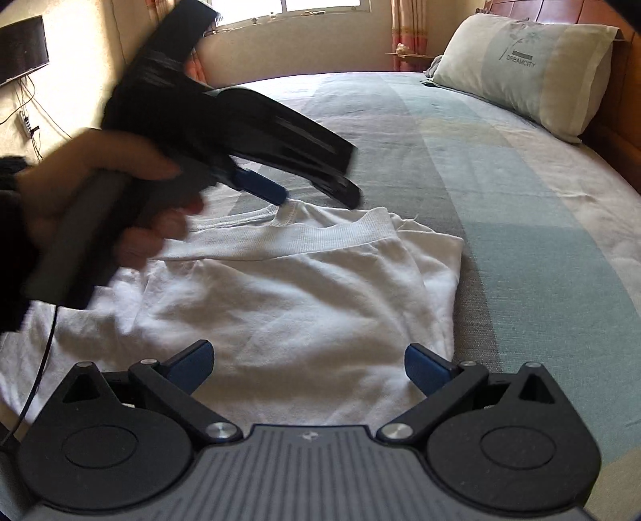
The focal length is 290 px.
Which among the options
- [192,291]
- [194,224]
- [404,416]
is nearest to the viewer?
[404,416]

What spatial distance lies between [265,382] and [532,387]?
0.134 meters

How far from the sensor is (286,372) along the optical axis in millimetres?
160

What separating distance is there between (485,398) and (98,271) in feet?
0.594

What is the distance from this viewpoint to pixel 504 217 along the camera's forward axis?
0.254 m

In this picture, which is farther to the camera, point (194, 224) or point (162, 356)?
point (194, 224)

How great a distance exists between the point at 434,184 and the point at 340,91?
0.627m

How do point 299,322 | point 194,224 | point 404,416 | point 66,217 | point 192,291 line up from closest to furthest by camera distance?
point 404,416 < point 66,217 < point 299,322 < point 192,291 < point 194,224

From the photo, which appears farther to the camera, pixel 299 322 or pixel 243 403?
pixel 299 322

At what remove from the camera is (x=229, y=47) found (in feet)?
6.573

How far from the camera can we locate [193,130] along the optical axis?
12.5 centimetres

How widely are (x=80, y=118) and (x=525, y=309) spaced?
267.9cm

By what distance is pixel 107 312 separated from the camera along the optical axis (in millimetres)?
202

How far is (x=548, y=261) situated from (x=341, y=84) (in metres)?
0.944

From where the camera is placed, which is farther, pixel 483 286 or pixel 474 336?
pixel 483 286

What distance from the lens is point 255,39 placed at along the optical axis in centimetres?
194.2

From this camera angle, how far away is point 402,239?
225 millimetres

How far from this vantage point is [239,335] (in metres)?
0.180

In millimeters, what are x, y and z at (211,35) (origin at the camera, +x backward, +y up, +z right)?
(-1932, 2141, -897)

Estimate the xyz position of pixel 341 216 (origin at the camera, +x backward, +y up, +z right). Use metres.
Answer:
(-0.275, 0.053, 0.029)

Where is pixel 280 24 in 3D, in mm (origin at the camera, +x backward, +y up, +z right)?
(-1838, 2086, -254)

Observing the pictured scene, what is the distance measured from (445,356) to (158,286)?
0.216 metres

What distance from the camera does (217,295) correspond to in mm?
204
